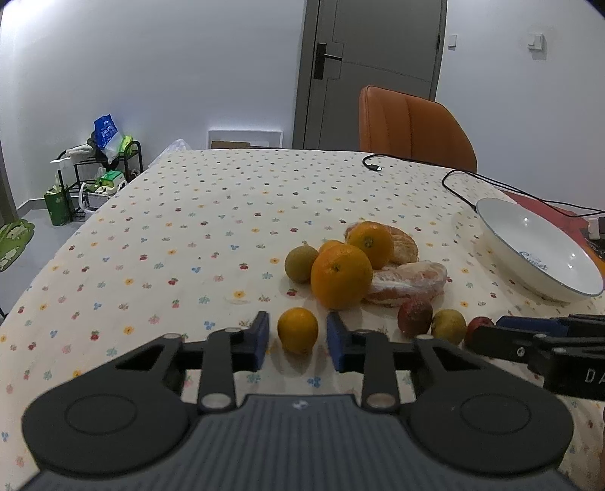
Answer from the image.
Input: What is the depth value of point (110, 320) in meters? No need to be exact.
Output: 0.16
Input: Which is closer: point (117, 208), point (412, 55)?
Output: point (117, 208)
Input: At what distance from the camera does point (493, 112) appear in meters? No need to be exact.
Output: 1.01
Input: Can you estimate how far point (227, 45) is from point (493, 112) in meters? No need to be exact.
Output: 1.49
Input: Which lies at a shorter distance from the camera: point (237, 274) or point (227, 45)?
Output: point (237, 274)
Input: How far is point (461, 123) from where the picture was taken in meters? No need to be exact.
Output: 1.28
Input: Straight-line distance, point (237, 274) to point (412, 55) in meters? No need to be exact.
Output: 1.86
